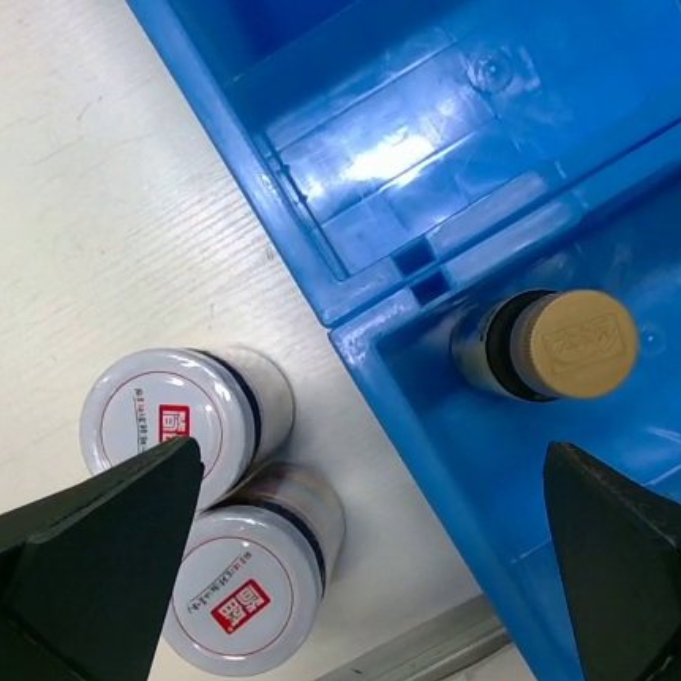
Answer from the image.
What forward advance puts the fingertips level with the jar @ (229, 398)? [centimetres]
Around 5.3 centimetres.
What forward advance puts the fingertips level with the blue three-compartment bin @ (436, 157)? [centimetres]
Around 19.6 centimetres.
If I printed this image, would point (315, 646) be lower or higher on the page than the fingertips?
Lower.
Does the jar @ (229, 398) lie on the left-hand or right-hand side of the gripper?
Left.
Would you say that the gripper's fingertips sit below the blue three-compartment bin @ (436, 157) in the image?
Yes.
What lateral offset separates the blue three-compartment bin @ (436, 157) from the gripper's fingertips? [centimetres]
Right 2.6 centimetres.
